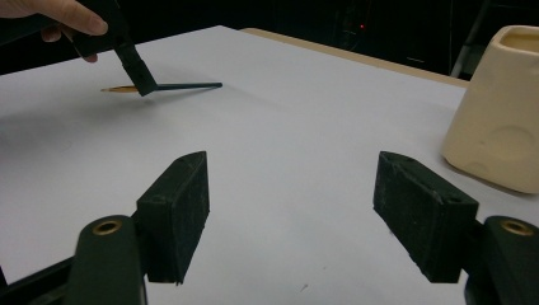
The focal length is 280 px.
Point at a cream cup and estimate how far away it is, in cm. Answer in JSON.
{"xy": [496, 115], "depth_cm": 20.6}
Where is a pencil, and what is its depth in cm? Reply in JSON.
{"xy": [192, 85], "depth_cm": 37.5}
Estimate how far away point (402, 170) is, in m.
0.08
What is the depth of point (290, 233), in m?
0.20
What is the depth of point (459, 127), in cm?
23.2
